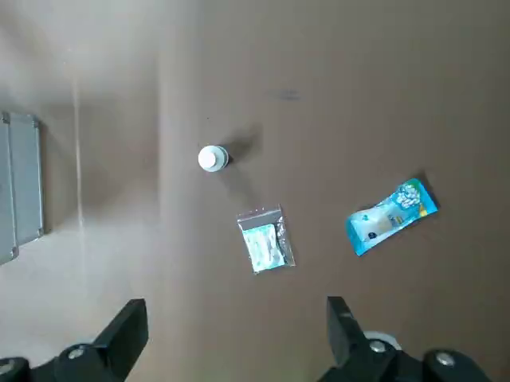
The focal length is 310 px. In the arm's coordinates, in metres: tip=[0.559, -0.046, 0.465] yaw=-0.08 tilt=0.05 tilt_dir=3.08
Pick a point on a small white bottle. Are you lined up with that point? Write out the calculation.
Small white bottle: pixel (213, 157)
Spot straight below the gripper: (265, 193)
Offset right in the picture ≈ -0.082 m
Offset up in the picture ≈ 0.072 m
Picture right, in the arm's axes = (cos(yaw), sin(yaw)) = (cos(-0.08), sin(-0.08)) = (0.997, -0.080)
Picture up, in the arm's axes = (-sin(yaw), cos(yaw)) = (0.080, 0.997)
Move = offset right × picture right + offset up × picture up = -0.082 × (0.997, -0.080) + 0.072 × (0.080, 0.997) = (-0.076, 0.078) m
Goal = tip + move = (0.559, -0.046) + (-0.076, 0.078) = (0.483, 0.032) m
Length of the move = √((-0.076)² + 0.078²) = 0.109 m
Lined up (within 0.02 m)? 0.109 ≥ 0.02, so no
